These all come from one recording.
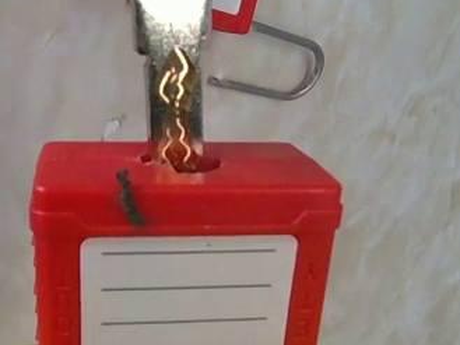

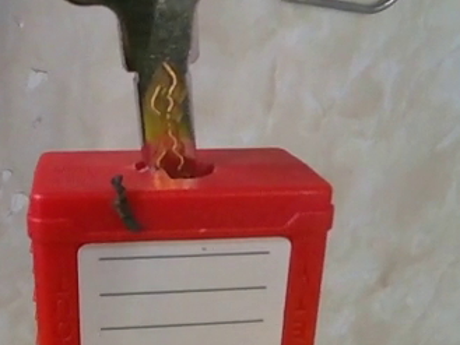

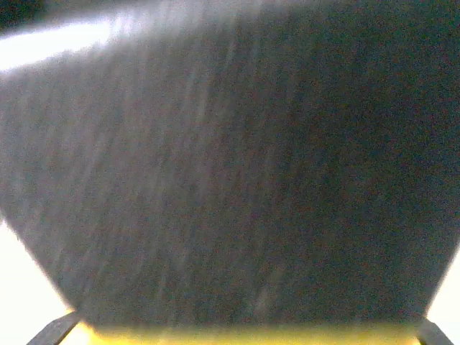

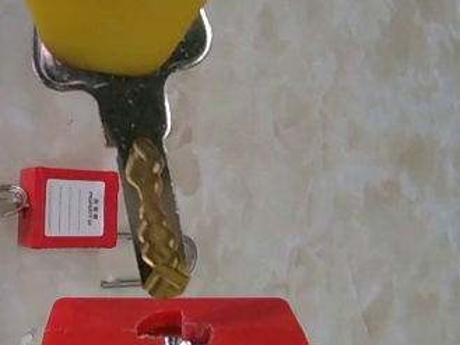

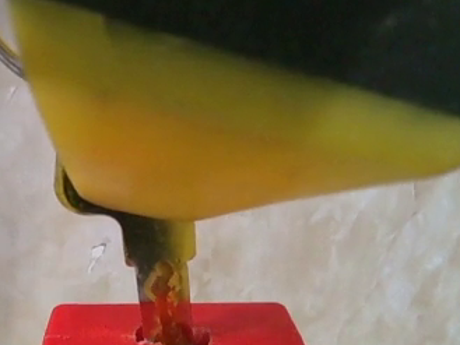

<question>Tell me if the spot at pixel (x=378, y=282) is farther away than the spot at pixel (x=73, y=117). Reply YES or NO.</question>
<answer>YES</answer>
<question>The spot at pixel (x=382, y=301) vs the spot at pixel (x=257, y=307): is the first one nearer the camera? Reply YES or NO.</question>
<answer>NO</answer>
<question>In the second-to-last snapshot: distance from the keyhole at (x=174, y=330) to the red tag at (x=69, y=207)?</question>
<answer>18.5 cm</answer>
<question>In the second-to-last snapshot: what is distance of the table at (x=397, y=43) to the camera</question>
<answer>44.3 cm</answer>
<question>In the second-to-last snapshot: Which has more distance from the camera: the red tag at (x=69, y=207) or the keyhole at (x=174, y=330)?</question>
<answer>the red tag</answer>
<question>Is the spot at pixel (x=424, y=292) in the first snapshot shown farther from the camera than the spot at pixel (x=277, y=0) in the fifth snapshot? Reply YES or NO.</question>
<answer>YES</answer>
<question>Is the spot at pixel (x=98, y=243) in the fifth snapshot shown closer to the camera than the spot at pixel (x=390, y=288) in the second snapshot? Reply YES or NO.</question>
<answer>YES</answer>
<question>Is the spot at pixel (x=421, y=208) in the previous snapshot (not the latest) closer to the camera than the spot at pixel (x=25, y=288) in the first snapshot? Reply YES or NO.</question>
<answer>NO</answer>
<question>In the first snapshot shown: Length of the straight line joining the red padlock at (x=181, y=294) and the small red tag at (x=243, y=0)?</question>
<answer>16.3 cm</answer>
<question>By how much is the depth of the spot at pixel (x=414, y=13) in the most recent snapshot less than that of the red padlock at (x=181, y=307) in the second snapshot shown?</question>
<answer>3.6 cm</answer>
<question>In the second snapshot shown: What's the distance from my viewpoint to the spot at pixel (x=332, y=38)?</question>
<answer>24.0 cm</answer>
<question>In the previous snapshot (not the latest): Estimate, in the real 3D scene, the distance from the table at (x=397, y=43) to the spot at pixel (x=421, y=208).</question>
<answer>12.8 cm</answer>
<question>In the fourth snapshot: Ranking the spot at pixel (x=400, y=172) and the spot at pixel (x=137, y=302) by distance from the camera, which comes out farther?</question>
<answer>the spot at pixel (x=400, y=172)</answer>
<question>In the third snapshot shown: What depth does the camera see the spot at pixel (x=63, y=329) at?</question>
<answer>5.7 cm</answer>
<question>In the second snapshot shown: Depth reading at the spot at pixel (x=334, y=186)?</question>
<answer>27.8 cm</answer>
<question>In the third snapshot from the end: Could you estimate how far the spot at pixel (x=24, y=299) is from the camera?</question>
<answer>22.7 cm</answer>
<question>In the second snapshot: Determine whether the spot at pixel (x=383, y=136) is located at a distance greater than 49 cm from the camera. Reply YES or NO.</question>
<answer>NO</answer>
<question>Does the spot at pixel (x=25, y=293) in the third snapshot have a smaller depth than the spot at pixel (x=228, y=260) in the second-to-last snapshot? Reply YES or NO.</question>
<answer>YES</answer>
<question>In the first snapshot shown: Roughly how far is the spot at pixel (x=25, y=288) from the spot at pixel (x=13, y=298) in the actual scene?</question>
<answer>0.6 cm</answer>
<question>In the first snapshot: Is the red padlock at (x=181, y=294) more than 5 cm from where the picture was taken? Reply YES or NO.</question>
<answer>YES</answer>
